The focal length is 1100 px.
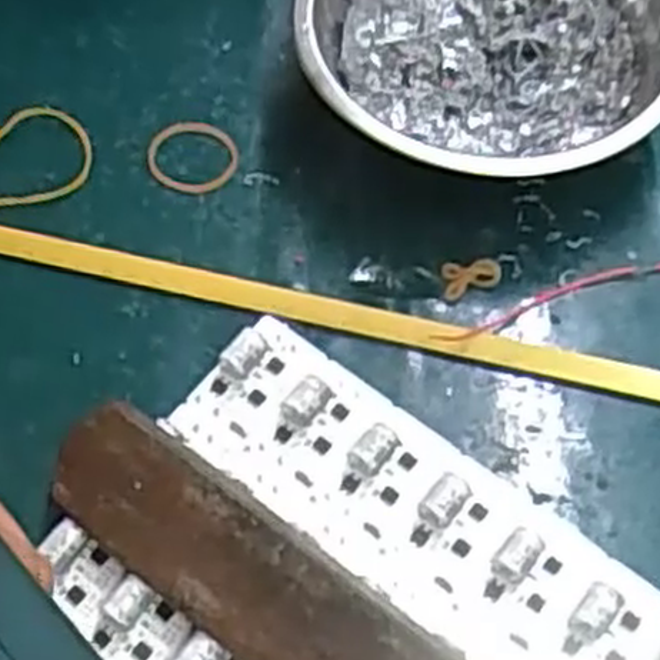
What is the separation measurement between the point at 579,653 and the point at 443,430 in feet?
0.247

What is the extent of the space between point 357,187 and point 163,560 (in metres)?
0.150

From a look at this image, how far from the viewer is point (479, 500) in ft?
1.063

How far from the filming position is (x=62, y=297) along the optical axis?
1.170ft

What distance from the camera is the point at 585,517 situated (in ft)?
1.068

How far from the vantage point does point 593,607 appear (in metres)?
0.302

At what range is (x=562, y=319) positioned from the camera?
14.10 inches

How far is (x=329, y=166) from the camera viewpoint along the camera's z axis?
1.257ft

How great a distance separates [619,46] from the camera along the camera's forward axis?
393 millimetres

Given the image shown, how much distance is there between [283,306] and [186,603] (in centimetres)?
10.4

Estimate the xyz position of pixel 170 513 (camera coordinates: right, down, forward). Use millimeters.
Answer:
(-44, 50, 298)

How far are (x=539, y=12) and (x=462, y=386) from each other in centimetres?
14.8

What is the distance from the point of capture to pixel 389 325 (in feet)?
1.150

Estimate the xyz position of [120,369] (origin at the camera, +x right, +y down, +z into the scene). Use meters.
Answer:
(-0.066, 0.013, 0.345)

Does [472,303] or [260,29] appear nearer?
[472,303]

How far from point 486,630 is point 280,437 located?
0.082 meters

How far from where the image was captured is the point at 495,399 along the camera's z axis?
0.344 metres

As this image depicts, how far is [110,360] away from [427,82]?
15.0 cm

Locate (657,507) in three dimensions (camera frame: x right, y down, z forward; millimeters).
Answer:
(96, 52, 326)
